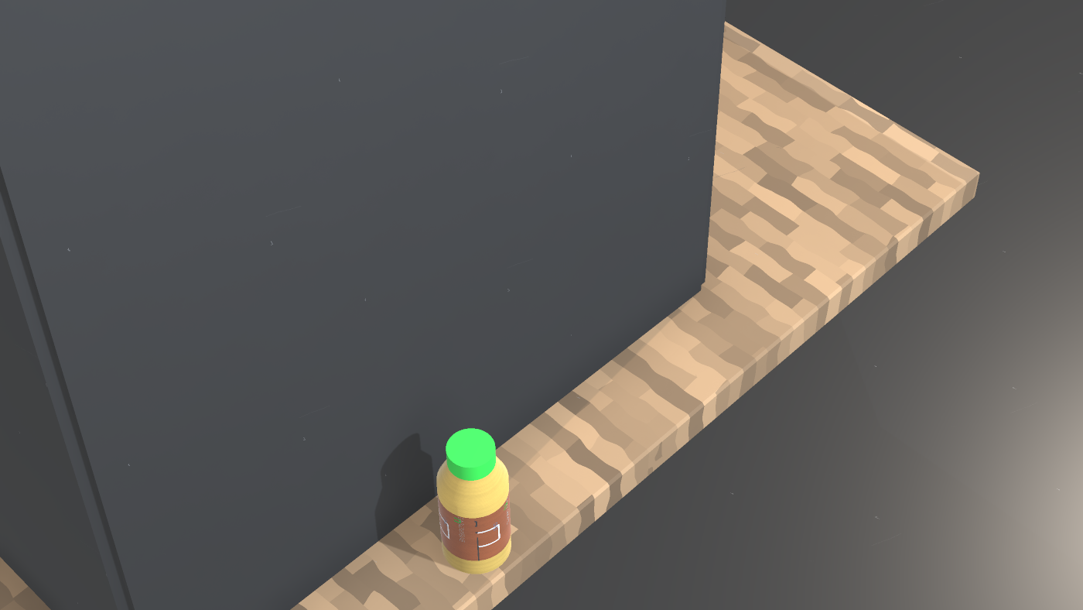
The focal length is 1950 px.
In this image, the depth of the surface at <725, 33> is roughly 159 cm.
Seen from the camera, the bottle at <473, 504> lies at a depth of 119 cm.
The z-distance from the camera to the surface at <770, 219> is 145 cm.
The actual distance between the bottle at <473, 504> and the surface at <770, 219> is close to 38 cm.
The 3D distance between the surface at <395, 224> and the surface at <456, 561> comes to 26 cm.
From the lens, the surface at <436, 470> is about 127 cm away.
